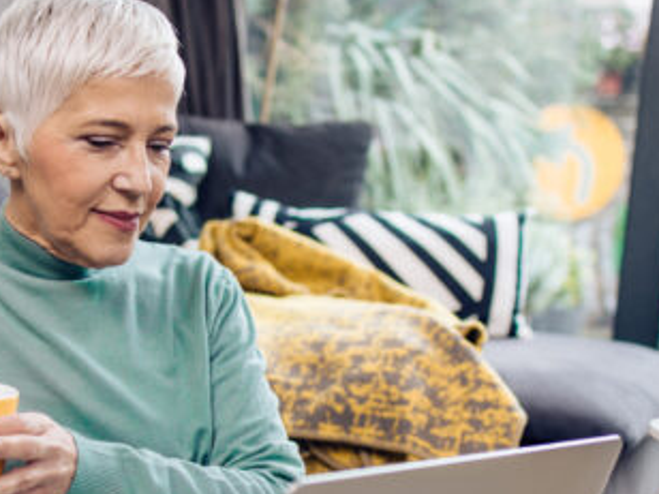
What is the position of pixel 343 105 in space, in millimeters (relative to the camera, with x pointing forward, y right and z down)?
(3144, 40, -425)

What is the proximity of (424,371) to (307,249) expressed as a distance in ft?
1.71

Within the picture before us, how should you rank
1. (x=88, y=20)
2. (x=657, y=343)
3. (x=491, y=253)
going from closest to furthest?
(x=88, y=20), (x=491, y=253), (x=657, y=343)

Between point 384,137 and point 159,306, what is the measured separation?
2126 mm

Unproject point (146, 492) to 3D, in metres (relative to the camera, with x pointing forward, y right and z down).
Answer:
(0.84, -0.15, 0.20)

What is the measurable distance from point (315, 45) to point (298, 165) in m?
0.70

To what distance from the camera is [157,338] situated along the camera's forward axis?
102 cm

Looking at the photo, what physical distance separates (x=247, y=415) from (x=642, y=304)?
2.06 m

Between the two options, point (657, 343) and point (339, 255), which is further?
point (657, 343)

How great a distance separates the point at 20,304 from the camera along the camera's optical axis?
0.95 meters

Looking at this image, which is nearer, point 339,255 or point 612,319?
point 339,255

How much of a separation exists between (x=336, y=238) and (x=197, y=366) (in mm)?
1288

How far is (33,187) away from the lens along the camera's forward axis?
3.13ft

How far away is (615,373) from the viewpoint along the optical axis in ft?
6.72

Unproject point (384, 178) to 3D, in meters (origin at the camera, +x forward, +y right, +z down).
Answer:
(3.10, 0.16, -0.20)

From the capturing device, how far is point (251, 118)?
3.19 metres

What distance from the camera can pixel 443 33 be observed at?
10.0ft

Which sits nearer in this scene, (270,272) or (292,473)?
(292,473)

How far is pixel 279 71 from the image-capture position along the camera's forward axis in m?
3.20

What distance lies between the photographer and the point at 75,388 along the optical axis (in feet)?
3.11

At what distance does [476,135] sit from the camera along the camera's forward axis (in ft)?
10.0

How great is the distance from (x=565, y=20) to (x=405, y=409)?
5.59ft

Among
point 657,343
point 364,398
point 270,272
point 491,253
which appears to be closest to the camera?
point 364,398
